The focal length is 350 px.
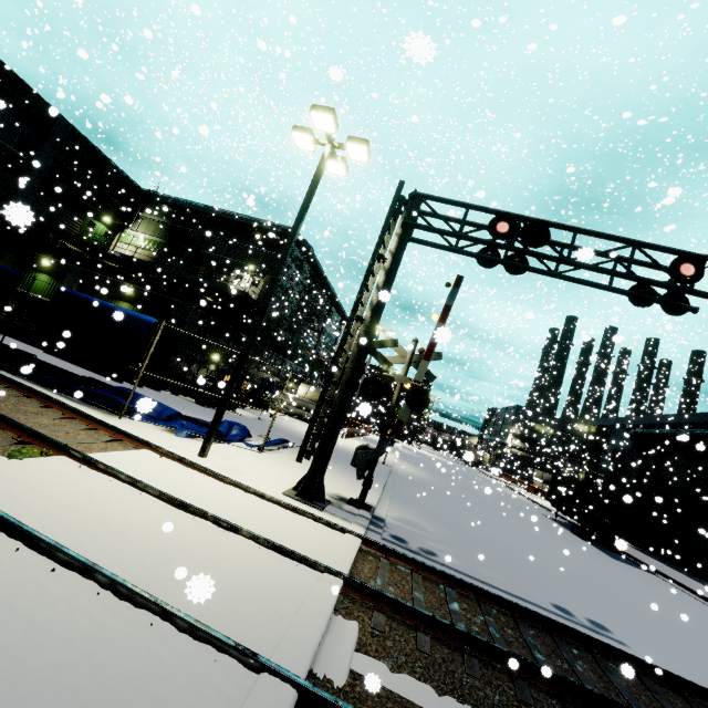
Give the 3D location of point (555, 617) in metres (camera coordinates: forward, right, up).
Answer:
(7.85, 4.48, -5.85)

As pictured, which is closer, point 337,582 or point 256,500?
point 337,582

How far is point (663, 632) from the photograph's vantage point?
962 cm

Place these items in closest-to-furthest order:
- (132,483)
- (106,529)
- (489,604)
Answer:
(106,529) < (132,483) < (489,604)

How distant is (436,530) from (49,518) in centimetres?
1048

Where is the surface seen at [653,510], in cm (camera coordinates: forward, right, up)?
(1962, 1659, -868)

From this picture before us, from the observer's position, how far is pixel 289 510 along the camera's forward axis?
7664 millimetres

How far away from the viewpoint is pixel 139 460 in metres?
7.39

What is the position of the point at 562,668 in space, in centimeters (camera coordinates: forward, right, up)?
(560, 330, -498)

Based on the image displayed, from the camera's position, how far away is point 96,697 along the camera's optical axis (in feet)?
8.16

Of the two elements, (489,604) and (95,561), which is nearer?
(95,561)

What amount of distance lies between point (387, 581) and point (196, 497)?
384 centimetres

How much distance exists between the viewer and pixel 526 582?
9617 millimetres

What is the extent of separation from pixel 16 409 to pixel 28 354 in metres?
9.33

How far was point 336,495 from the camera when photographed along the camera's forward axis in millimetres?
10453

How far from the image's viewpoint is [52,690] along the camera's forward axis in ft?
7.95

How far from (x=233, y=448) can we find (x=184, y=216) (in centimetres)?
2770

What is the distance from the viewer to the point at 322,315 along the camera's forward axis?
4341 cm

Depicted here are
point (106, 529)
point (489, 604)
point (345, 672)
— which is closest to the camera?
point (345, 672)

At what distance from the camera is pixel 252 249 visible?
3008cm

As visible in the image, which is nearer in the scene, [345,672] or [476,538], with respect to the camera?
[345,672]

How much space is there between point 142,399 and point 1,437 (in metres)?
5.10

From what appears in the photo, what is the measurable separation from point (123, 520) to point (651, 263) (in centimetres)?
1269
